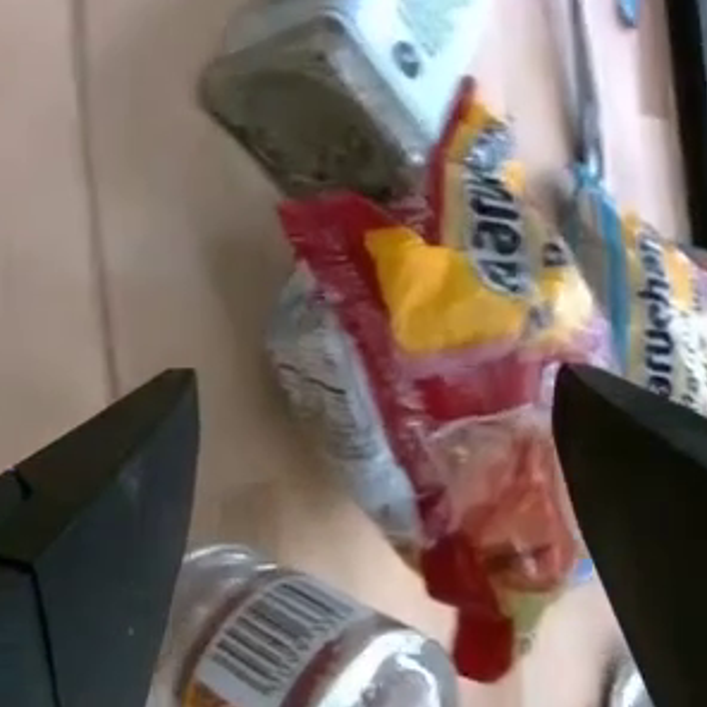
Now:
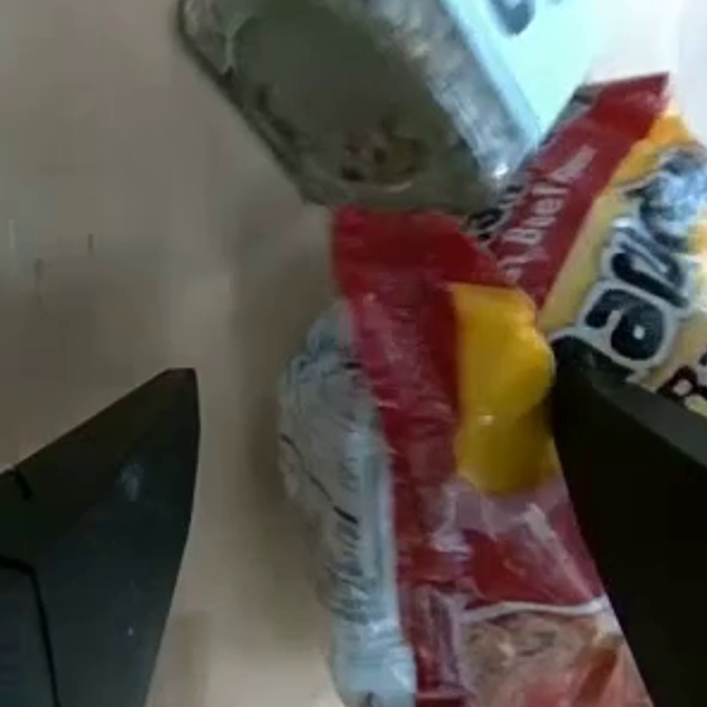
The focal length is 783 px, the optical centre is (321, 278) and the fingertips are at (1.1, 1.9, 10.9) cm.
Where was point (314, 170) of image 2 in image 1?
[294, 176]
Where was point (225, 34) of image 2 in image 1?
[237, 101]
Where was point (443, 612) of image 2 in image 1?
[416, 439]
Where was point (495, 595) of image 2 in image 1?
[445, 418]
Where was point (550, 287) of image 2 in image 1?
[439, 224]
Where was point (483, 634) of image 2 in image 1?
[445, 445]
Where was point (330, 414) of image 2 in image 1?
[310, 330]
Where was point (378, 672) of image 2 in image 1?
[386, 489]
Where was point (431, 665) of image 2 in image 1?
[419, 475]
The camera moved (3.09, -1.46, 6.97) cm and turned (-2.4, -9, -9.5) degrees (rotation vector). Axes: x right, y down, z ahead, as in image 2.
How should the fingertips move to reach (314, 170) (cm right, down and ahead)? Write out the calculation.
In image 1: (294, 176)
Lens distortion: small
Corrected for the turn = (294, 176) rotated by (2.4, 9, 9.5) degrees = (437, 149)
Parallax in x = 437 − 314 = 123 px
Pixels from centre = 437 − 321 = 116 px
Depth = (focal length × move right − pixels from centre × move ahead) ÷ parallax = (783 × 3.09 − 116 × 6.97) ÷ 123 = (2419.47 − 808.52) ÷ 123 = 1610.95 ÷ 123 = 13.1 cm
Right of the camera = (x − centre x) × depth ÷ focal length = (314 − 321) × 13.1 ÷ 783 = -0.1 cm
Down from the camera = (y − centre y) × depth ÷ focal length = (170 − 278) × 13.1 ÷ 783 = -1.8 cm
From the fingertips = (right, down, depth) − fingertips = (-0.1, -1.8, 13.1) − (1.1, 1.9, 10.9) = (-1.2, -3.7, 2.2) cm
Between the fingers? no
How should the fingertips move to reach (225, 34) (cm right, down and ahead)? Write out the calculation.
In image 1: (237, 101)
Lens distortion: small
Corrected for the turn = (237, 101) rotated by (2.4, 9, 9.5) degrees = (393, 65)
Parallax in x = 393 − 225 = 168 px
Pixels from centre = 393 − 321 = 72 px
Depth = (focal length × move right − pixels from centre × move ahead) ÷ parallax = (783 × 3.09 − 72 × 6.97) ÷ 168 = (2419.47 − 501.84) ÷ 168 = 1917.63 ÷ 168 = 11.4 cm
Right of the camera = (x − centre x) × depth ÷ focal length = (225 − 321) × 11.4 ÷ 783 = -1.4 cm
Down from the camera = (y − centre y) × depth ÷ focal length = (34 − 278) × 11.4 ÷ 783 = -3.6 cm
From the fingertips = (right, down, depth) − fingertips = (-1.4, -3.6, 11.4) − (1.1, 1.9, 10.9) = (-2.5, -5.5, 0.5) cm
Between the fingers? no
